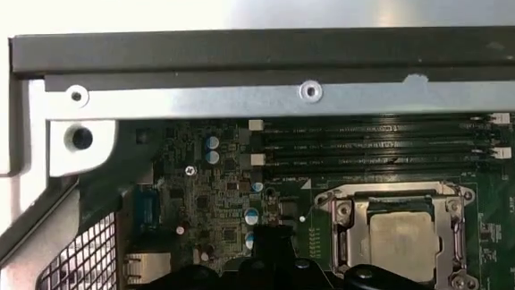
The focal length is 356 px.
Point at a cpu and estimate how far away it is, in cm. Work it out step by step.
Pixel: (400, 233)
Edge pixels: (370, 246), (437, 246)
Size in pixels = 437 - 370 = 67 px
True size ≈ 4.2 cm
Distance = focal length × true size / size in pixels = 356 × 4.2 / 67 = 22.3 cm
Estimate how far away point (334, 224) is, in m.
0.218
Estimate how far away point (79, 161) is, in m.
0.077
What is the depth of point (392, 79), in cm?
7.6
